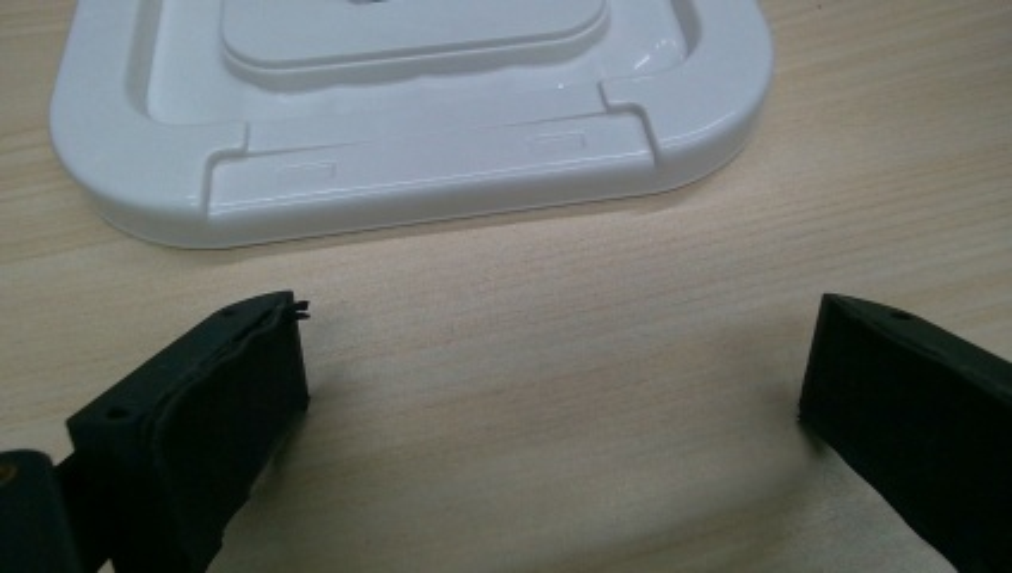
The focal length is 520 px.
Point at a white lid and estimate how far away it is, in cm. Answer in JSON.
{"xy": [268, 120], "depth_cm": 12.5}
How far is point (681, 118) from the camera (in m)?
0.115
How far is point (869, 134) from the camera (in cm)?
12.8
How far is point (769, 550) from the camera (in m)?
0.088
